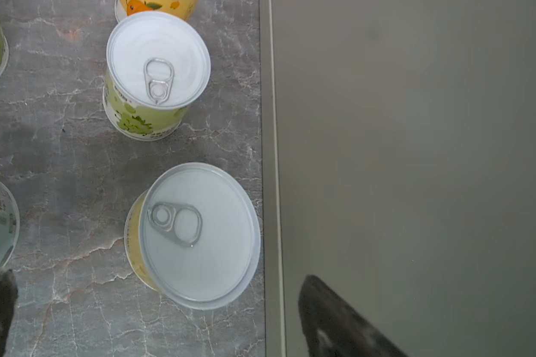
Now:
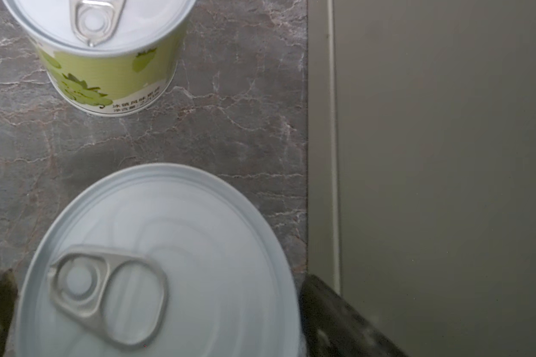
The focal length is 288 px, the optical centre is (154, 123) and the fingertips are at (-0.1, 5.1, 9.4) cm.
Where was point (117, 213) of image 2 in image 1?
[177, 186]
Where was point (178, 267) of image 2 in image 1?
[205, 210]
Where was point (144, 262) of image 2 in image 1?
[190, 208]
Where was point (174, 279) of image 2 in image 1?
[204, 216]
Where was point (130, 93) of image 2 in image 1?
[164, 127]
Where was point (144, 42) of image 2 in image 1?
[183, 103]
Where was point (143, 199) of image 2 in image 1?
[189, 179]
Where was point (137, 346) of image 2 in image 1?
[189, 244]
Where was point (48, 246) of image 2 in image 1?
[148, 199]
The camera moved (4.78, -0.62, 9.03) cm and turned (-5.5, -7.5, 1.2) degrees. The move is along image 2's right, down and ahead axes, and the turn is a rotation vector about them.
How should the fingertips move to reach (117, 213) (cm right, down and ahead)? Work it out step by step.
In image 1: (177, 186)
Lens distortion: small
Corrected for the turn = (177, 186) rotated by (5.5, 7.5, -1.2) degrees = (216, 158)
Parallax in x = 216 - 117 = 99 px
Pixels from centre = 216 - 154 = 62 px
Depth = (focal length * move right - pixels from centre * move ahead) / parallax = (288 * 4.78 - 62 * 9.03) / 99 = (1376.64 - 559.86) / 99 = 816.78 / 99 = 8.3 cm
Right of the camera ≈ -1.1 cm
Down from the camera ≈ 2.4 cm
From the fingertips = (right, down, depth) - fingertips = (-1.1, 2.4, 8.3) - (-0.1, 5.1, 9.4) = (-1.0, -2.7, -1.1) cm
Between the fingers? no
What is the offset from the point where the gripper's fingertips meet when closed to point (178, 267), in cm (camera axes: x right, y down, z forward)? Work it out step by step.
In image 1: (205, 210)
Lens distortion: small
Corrected for the turn = (205, 210) rotated by (5.5, 7.5, -1.2) degrees = (245, 181)
Parallax in y = 181 - 267 = -86 px
Pixels from centre = 181 - 123 = 58 px
Depth = (focal length * move down - pixels from centre * move ahead) / parallax = (288 * (-0.62) - 58 * 9.03) / (-86) = (-178.56 - 523.74) / (-86) = -702.3 / (-86) = 8.2 cm
Right of the camera ≈ 0.7 cm
Down from the camera ≈ 3.8 cm
From the fingertips = (right, down, depth) - fingertips = (0.7, 3.8, 8.2) - (-0.1, 5.1, 9.4) = (0.8, -1.3, -1.2) cm
Between the fingers? maybe
